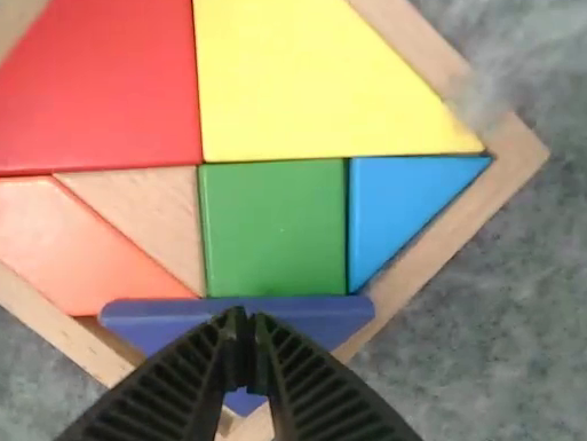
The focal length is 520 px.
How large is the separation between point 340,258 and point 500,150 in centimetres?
4.7

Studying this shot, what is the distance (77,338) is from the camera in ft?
0.434

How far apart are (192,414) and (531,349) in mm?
104

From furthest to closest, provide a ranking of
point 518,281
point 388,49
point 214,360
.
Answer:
point 518,281, point 388,49, point 214,360

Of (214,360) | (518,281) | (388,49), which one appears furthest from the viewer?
(518,281)

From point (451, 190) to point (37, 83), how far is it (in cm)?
10.3

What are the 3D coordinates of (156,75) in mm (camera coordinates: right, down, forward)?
(-32, -34, 122)

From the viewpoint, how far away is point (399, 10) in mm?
125

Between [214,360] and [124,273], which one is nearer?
[214,360]

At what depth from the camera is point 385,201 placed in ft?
0.428

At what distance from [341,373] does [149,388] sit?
3.7 centimetres

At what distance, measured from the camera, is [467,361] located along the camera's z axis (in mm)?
150

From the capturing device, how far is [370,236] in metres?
0.131

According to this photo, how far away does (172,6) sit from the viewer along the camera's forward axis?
121 mm

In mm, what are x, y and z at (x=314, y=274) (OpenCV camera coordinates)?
(5, 14, 132)

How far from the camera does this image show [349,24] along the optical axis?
124 millimetres

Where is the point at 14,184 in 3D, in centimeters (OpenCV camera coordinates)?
(-6.7, -0.9, 12.4)

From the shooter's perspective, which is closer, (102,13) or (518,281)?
(102,13)

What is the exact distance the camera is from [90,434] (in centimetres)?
8.4

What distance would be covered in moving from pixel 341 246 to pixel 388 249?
12 millimetres

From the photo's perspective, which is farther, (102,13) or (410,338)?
(410,338)

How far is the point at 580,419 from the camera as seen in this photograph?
154 mm

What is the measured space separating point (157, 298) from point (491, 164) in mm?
90
